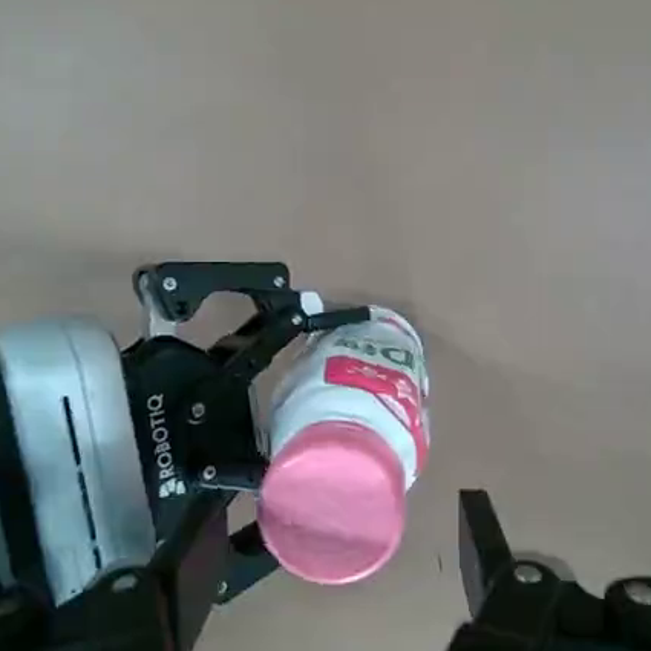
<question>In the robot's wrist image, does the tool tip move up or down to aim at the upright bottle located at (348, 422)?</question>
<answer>Up from the camera's view.</answer>
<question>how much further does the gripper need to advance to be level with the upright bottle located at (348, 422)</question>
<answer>Looks like 2.0cm.</answer>
